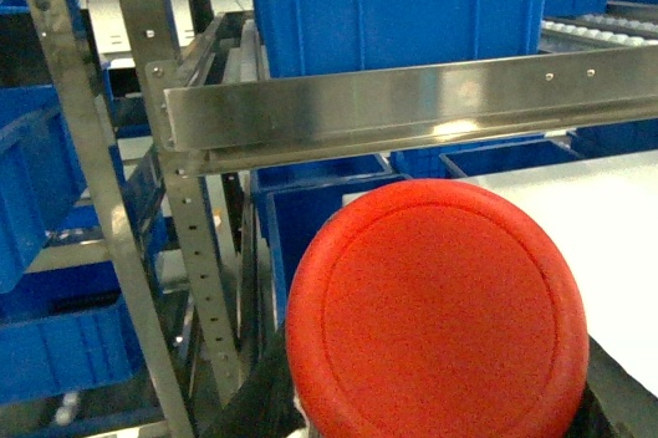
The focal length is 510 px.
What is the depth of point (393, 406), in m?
0.062
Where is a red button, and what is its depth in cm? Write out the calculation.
Pixel: (439, 314)
Opposite edges: (287, 308), (583, 308)
Apparent size = 583 - 287 = 296 px
True size ≈ 3.9 cm
Depth = focal length × true size / apparent size = 510 × 3.9 / 296 = 6.7 cm
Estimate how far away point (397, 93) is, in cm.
55.2
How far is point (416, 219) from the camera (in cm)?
6.7
